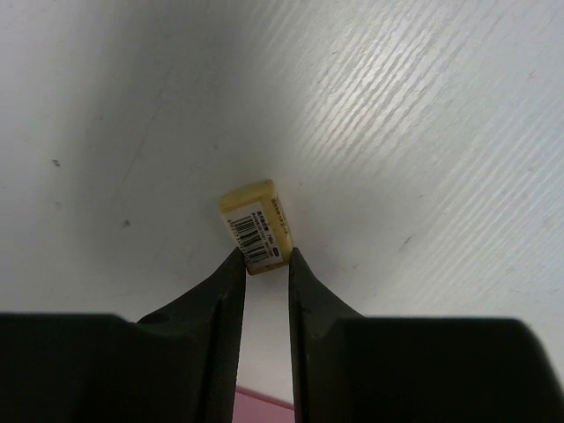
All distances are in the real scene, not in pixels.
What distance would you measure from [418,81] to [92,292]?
0.16 meters

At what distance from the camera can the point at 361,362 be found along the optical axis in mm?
36

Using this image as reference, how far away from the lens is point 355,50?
119mm

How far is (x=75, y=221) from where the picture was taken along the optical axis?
0.14 meters

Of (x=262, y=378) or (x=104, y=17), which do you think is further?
(x=262, y=378)

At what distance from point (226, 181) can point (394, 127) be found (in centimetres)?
6.8

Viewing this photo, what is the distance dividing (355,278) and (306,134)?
6.9 cm

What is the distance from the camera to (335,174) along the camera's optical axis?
0.14 meters

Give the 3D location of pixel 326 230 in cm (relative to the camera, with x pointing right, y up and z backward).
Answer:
(1.9, -0.6, -14.7)

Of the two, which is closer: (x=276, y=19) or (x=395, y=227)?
(x=276, y=19)

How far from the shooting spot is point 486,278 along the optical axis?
157 mm

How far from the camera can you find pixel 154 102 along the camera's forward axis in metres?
0.13

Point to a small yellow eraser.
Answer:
(251, 211)

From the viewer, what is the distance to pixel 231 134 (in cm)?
13.1

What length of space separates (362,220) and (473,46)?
0.07m

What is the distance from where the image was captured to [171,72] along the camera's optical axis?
12.2cm

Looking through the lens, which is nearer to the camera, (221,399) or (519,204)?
(221,399)

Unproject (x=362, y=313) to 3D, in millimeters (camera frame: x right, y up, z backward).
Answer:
(38, -46, -165)
